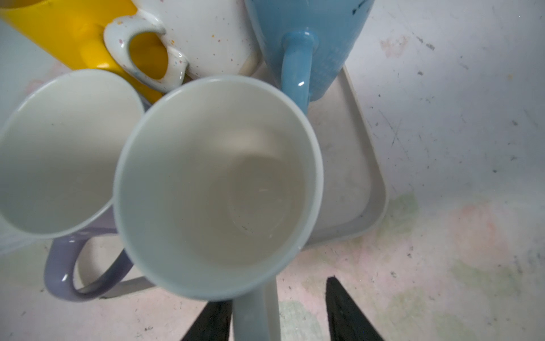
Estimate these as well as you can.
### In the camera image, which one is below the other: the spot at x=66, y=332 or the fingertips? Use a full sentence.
In the camera image, the spot at x=66, y=332 is below the fingertips.

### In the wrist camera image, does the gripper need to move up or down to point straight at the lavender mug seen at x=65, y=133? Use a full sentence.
From the wrist cam's viewpoint, getting the tool on the lavender mug seen at x=65, y=133 means going up.

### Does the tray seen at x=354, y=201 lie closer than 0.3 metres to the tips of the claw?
Yes

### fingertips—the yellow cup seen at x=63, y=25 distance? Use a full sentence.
The yellow cup seen at x=63, y=25 is located 0.186 metres from the end effector's fingertips.

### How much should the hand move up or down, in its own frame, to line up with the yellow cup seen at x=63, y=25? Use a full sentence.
In gripper coordinates, the vertical correction needed to align with the yellow cup seen at x=63, y=25 is 0.112 metres up.

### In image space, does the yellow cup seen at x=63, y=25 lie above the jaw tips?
Yes.

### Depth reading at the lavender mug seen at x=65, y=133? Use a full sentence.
Seen from the camera, the lavender mug seen at x=65, y=133 lies at a depth of 0.117 metres.

